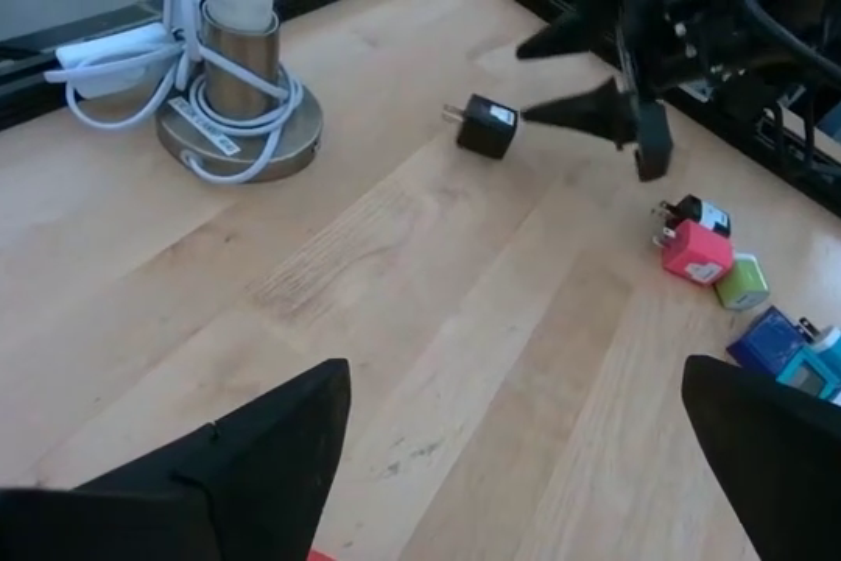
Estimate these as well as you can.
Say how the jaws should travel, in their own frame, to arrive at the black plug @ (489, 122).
right 0.005 metres, up 0.042 metres, forward 0.295 metres
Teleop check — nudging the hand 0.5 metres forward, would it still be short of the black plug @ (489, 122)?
no
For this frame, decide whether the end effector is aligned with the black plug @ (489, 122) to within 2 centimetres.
no
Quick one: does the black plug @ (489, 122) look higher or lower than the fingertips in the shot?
higher
